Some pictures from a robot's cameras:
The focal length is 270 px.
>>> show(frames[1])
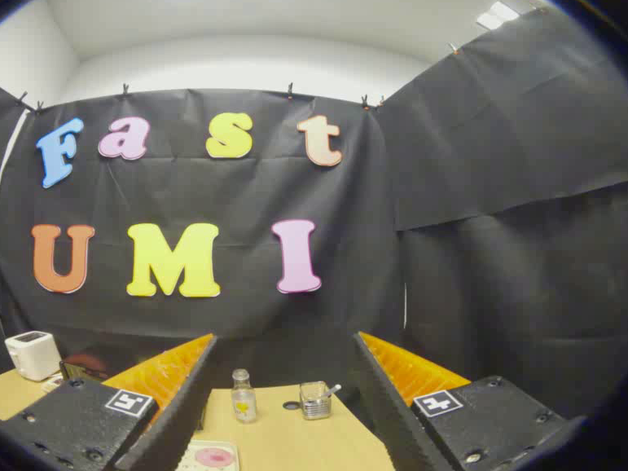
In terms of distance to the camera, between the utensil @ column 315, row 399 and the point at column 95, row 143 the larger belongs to the point at column 95, row 143.
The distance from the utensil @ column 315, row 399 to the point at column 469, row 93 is 1.32 m.
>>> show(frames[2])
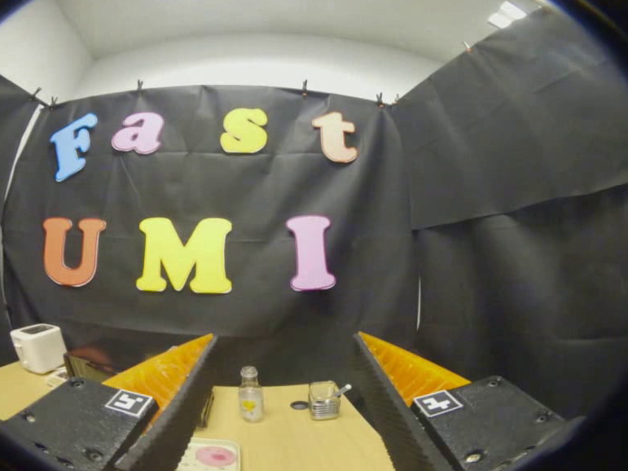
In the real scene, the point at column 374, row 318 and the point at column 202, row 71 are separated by 1.65 m, point to point.
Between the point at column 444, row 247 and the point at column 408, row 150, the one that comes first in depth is the point at column 444, row 247.
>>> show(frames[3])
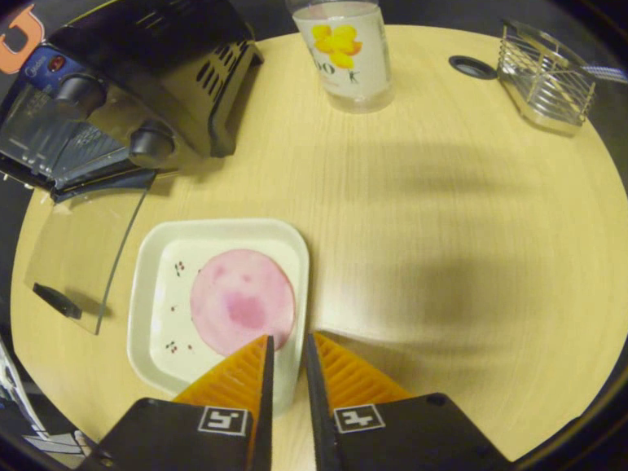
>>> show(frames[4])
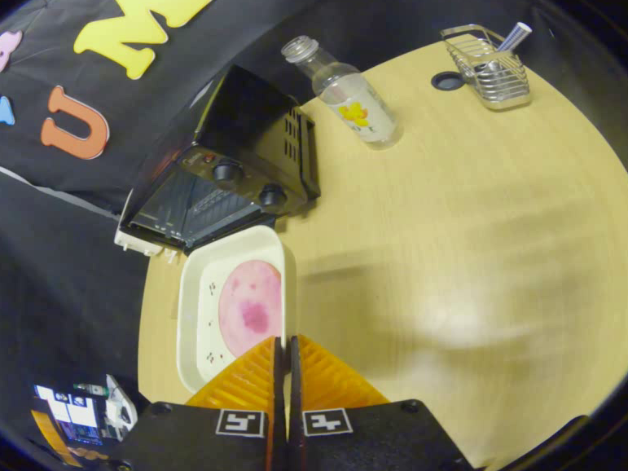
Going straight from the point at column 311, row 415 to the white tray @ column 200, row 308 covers 0.18 m.
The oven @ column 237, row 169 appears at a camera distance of 0.26 m.
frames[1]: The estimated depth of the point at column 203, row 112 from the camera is 1.04 m.
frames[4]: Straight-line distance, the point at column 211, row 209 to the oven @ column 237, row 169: 0.25 m.
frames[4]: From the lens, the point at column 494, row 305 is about 0.19 m away.
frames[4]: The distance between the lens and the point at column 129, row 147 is 0.65 m.
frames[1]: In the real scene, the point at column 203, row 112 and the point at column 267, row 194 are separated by 0.58 m, point to point.
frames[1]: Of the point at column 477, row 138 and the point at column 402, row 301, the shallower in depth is the point at column 477, row 138.
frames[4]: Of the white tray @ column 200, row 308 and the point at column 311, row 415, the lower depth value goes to the point at column 311, row 415.
